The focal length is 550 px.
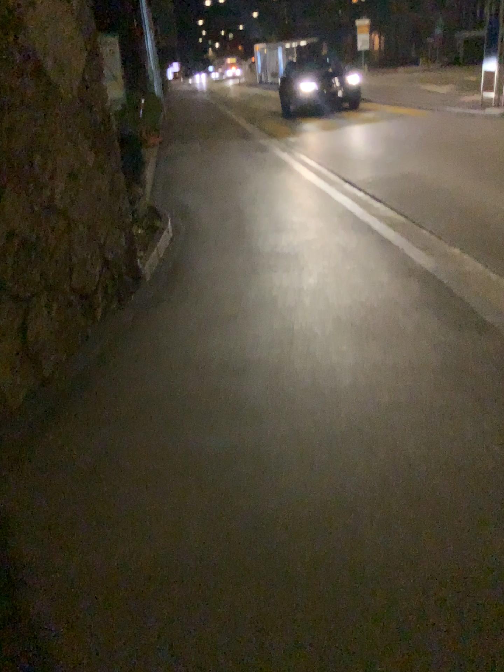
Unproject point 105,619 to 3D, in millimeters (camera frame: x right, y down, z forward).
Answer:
(-417, 831, 1585)

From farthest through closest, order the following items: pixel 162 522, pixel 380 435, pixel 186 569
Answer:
pixel 380 435 → pixel 162 522 → pixel 186 569

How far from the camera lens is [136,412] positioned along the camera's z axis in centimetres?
256

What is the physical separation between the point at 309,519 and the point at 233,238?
344cm

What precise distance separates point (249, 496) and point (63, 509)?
67 cm

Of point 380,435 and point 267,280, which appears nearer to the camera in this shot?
point 380,435

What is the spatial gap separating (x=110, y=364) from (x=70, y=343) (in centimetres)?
31

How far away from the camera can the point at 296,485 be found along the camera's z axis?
6.68ft

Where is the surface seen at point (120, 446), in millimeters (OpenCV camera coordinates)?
(-545, 493, 2324)

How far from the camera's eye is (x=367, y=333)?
3141 millimetres

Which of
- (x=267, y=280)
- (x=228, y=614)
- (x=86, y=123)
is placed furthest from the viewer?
(x=267, y=280)

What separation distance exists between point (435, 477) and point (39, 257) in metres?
2.14

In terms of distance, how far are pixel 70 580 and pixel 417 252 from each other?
3.61m

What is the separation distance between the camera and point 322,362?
287 centimetres

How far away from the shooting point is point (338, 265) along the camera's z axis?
166 inches

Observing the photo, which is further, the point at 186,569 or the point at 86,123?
the point at 86,123

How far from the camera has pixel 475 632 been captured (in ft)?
4.87

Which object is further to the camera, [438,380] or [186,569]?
[438,380]

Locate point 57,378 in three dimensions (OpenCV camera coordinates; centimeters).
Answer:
(-101, 26, 291)

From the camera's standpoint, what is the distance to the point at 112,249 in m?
3.74

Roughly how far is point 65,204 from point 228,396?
145cm

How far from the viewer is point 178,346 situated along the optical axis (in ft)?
10.3

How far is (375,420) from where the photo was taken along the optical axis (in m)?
2.38
